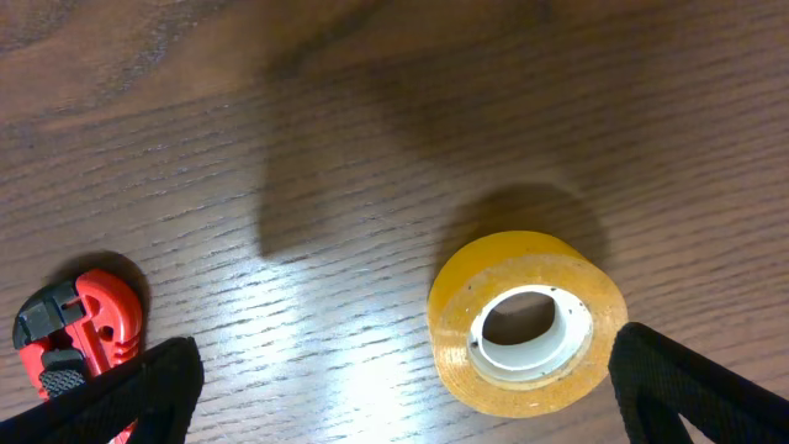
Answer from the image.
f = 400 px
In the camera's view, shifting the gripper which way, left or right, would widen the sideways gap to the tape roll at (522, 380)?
Left

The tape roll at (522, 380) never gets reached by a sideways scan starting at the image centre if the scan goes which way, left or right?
Left

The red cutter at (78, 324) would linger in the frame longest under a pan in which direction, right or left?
Left

